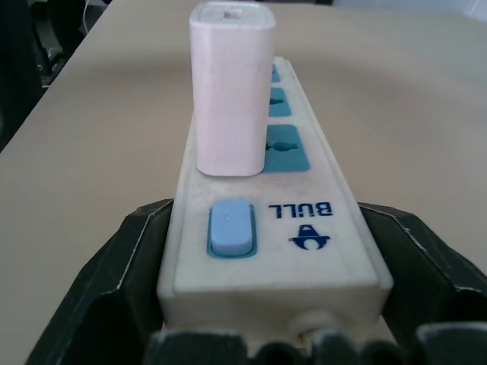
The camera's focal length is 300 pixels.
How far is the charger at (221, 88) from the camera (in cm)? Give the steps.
True span: about 2.1 cm
Edges: (193, 87), (270, 90)
Span in the image = sqrt((270 - 193)^2 + (90 - 87)^2) = 77 px
Distance from the camera = focal length * true span / span in the image = 300 * 2.1 / 77 = 8.2 cm
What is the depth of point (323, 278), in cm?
6.7
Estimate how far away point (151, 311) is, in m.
0.067
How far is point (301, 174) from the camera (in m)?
0.095
